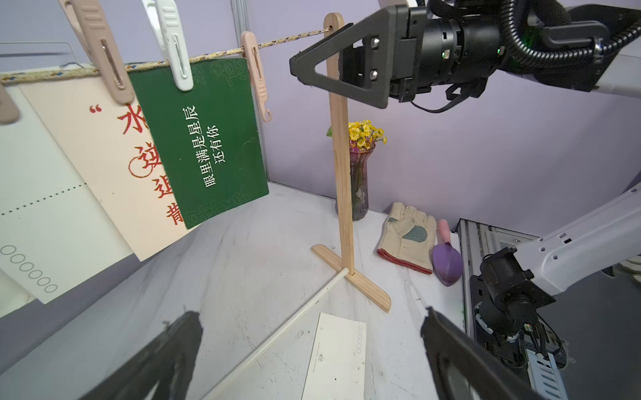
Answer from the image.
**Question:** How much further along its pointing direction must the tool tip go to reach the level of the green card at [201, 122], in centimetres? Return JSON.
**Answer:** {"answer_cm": 15.1}

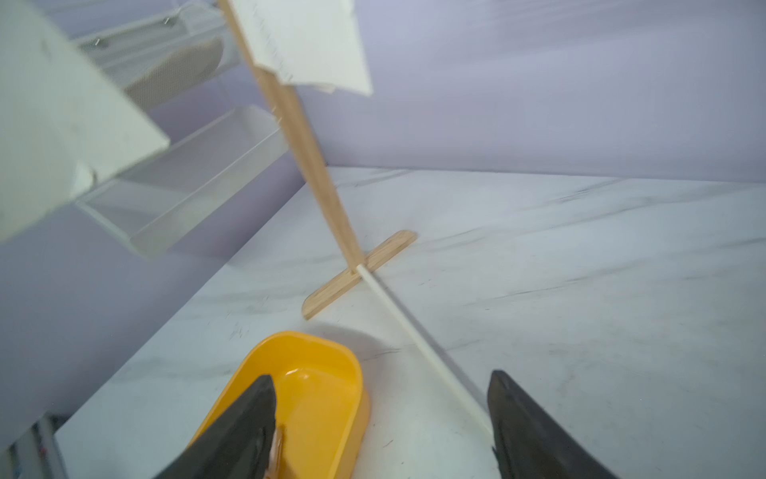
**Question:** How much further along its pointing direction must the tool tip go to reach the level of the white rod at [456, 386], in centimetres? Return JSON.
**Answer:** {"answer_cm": 13.3}

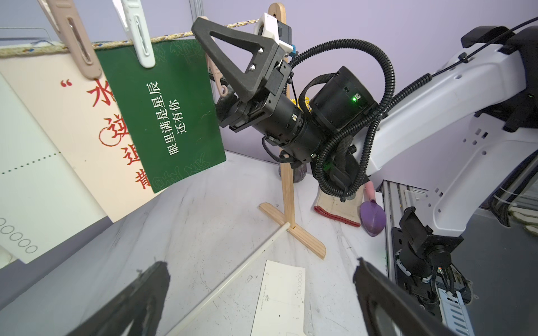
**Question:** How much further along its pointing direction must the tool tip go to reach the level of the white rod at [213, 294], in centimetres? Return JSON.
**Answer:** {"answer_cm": 17.4}

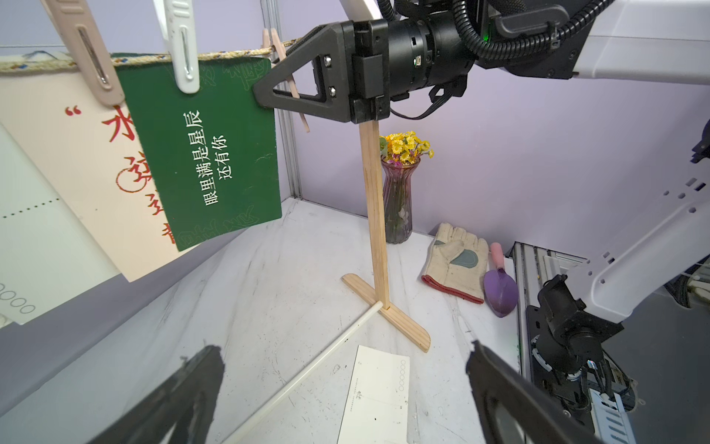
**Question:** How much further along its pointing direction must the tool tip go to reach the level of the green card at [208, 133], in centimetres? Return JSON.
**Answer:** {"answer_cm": 13.8}

